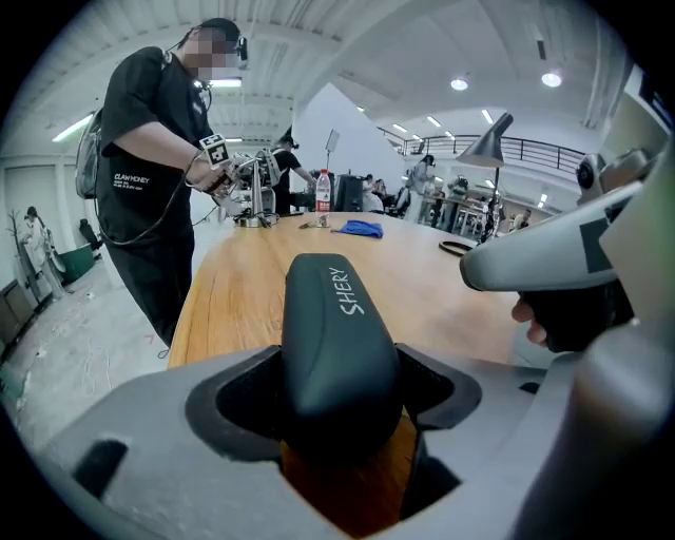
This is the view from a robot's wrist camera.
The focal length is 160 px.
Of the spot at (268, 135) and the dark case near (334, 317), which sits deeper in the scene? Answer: I'd go with the spot at (268, 135).
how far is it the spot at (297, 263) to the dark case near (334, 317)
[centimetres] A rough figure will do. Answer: The distance is about 6 centimetres.
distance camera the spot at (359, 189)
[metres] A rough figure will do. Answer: Around 3.63 metres.
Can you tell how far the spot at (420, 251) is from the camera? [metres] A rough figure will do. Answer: Somewhere near 0.41 metres.
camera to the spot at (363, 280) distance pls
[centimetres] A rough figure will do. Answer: I'd say 25 centimetres.
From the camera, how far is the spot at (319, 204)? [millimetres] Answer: Somewhere near 686 millimetres.
